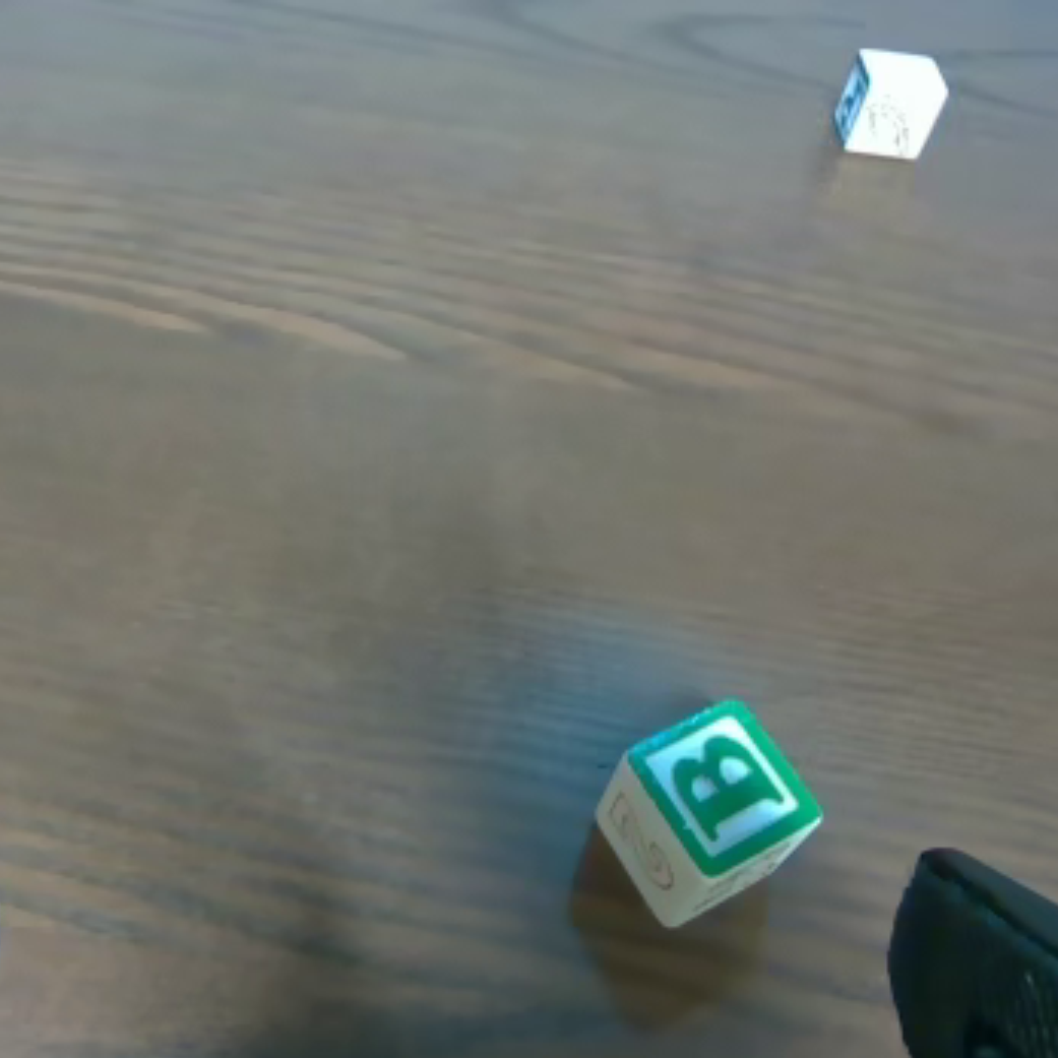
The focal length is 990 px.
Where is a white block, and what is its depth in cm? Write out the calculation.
Location: (897, 89)
Edges: (842, 97), (942, 111)
Size in the image = sqrt((942 - 842)^2 + (111 - 97)^2) = 101 px
Actual size ≈ 3.8 cm
Depth = focal length * actual size / size in the image = 990 * 3.8 / 101 = 37.2 cm
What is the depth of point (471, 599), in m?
0.25
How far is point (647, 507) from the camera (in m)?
0.28
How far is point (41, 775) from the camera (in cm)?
21.5
